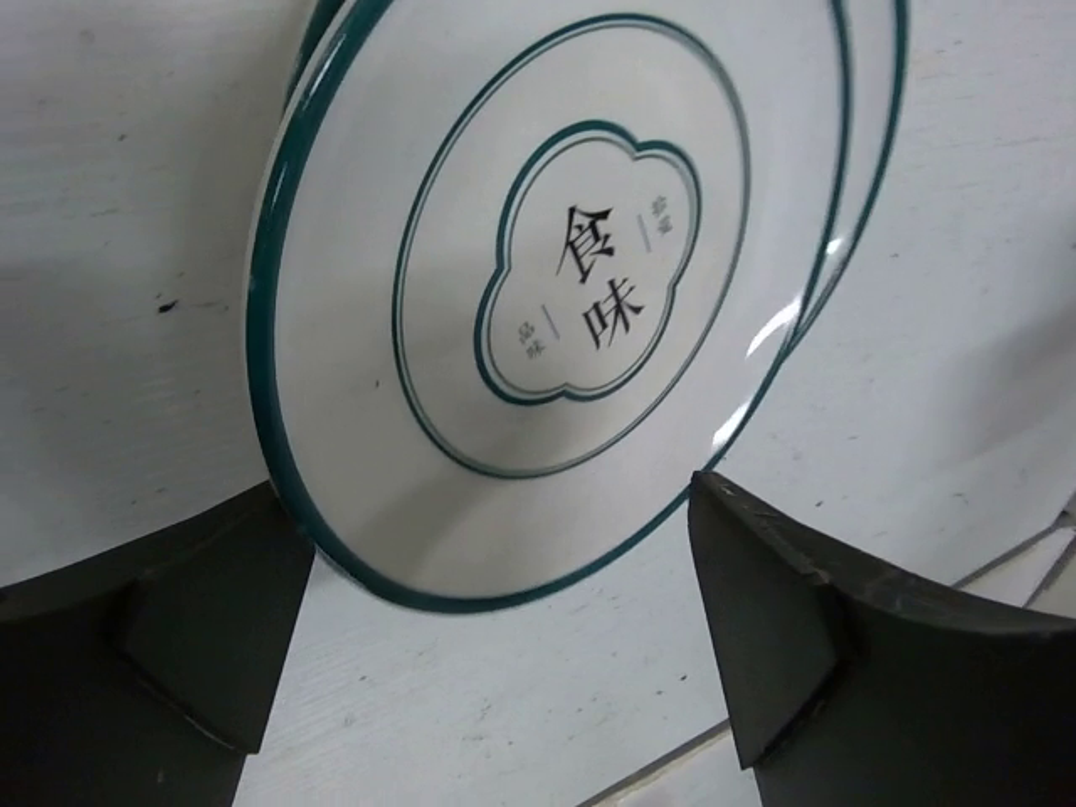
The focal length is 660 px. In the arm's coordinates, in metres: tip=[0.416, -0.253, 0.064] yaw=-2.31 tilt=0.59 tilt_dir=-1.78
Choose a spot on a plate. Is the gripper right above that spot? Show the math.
Plate: pixel (543, 226)
Spot straight below the gripper: (420, 384)
Error right in the picture ~ 0.028 m
Error up in the picture ~ 0.045 m
Picture right, in the arm's axes = (cos(yaw), sin(yaw)) = (cos(-2.31), sin(-2.31)) = (-0.674, -0.739)
Picture up, in the arm's axes = (-sin(yaw), cos(yaw)) = (0.739, -0.674)
Move = error right * picture right + error up * picture up = 0.028 * (-0.674, -0.739) + 0.045 * (0.739, -0.674) = (0.014, -0.051) m
New position = tip + move = (0.416, -0.253) + (0.014, -0.051) = (0.430, -0.304) m
Length of the move = sqrt(0.014**2 + (-0.051)**2) = 0.053 m
Lined up (within 0.02 m)? 0.053 >= 0.02, so no
